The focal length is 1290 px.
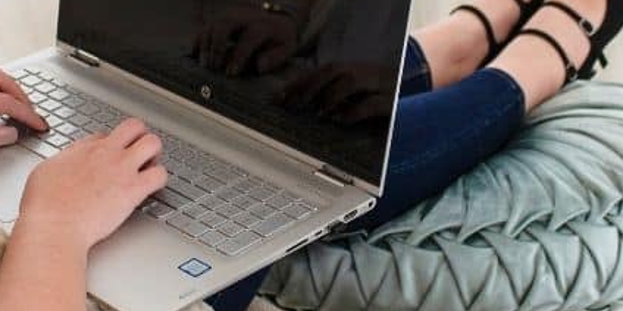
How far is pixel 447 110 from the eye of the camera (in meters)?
1.34

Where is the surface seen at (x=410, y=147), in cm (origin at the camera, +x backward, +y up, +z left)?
(-130, 1, -10)

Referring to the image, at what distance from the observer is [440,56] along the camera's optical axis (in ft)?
5.20

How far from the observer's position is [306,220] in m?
1.09

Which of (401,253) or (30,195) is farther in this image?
(401,253)

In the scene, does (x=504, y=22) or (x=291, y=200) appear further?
(x=504, y=22)

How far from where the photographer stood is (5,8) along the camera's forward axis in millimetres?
2269

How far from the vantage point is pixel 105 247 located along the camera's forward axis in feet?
3.34

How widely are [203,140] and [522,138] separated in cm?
42

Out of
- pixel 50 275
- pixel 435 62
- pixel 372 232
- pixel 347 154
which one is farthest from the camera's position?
pixel 435 62

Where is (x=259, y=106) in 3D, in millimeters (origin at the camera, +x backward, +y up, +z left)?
(-1159, 44, 47)

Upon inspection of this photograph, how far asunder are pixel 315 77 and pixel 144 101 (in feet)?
0.74

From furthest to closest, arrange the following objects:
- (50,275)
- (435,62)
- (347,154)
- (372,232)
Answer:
(435,62) → (372,232) → (347,154) → (50,275)

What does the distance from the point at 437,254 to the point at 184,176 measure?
30 cm

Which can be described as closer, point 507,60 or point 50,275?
point 50,275

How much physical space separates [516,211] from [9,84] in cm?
52

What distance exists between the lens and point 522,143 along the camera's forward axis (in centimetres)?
143

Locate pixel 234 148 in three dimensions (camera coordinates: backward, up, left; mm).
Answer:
(-1174, 6, 70)

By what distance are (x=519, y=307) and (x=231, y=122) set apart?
13.8 inches

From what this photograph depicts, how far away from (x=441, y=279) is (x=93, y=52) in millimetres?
413

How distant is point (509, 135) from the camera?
4.75 ft

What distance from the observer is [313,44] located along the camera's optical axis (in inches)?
42.9

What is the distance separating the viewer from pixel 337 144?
3.64 feet
